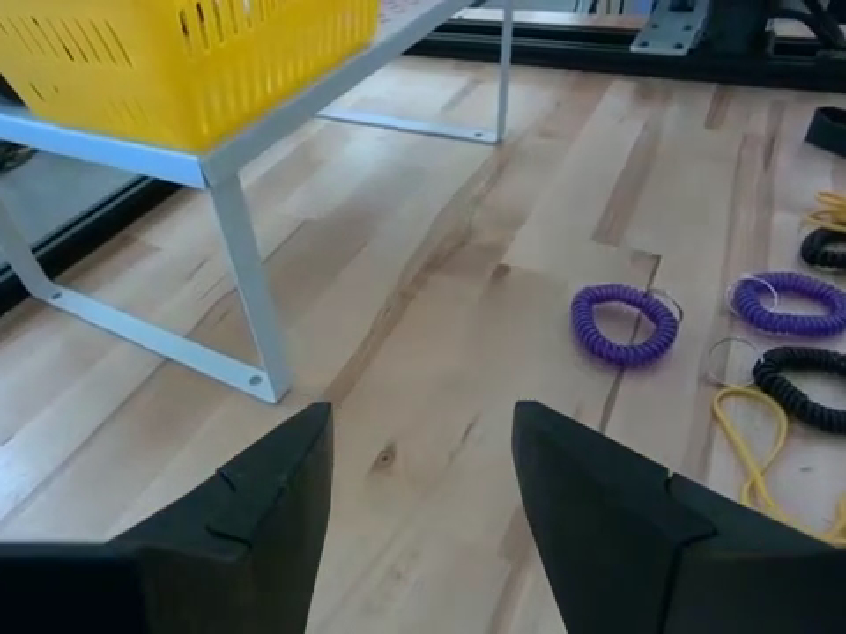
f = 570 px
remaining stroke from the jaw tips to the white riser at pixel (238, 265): 13 centimeters
